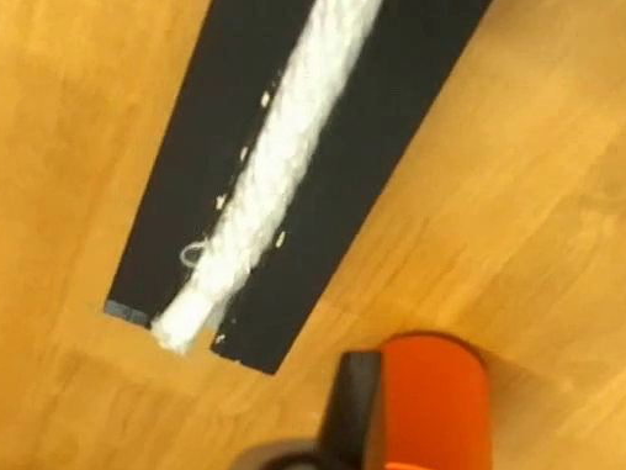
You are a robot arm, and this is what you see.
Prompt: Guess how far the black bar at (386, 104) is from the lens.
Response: 271mm

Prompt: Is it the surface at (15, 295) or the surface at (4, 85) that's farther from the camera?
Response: the surface at (15, 295)

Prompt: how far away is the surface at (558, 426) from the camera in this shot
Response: 421mm

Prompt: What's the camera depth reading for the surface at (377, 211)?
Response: 368mm

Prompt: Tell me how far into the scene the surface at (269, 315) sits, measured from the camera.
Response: 333mm

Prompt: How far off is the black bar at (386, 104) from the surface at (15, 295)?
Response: 248mm

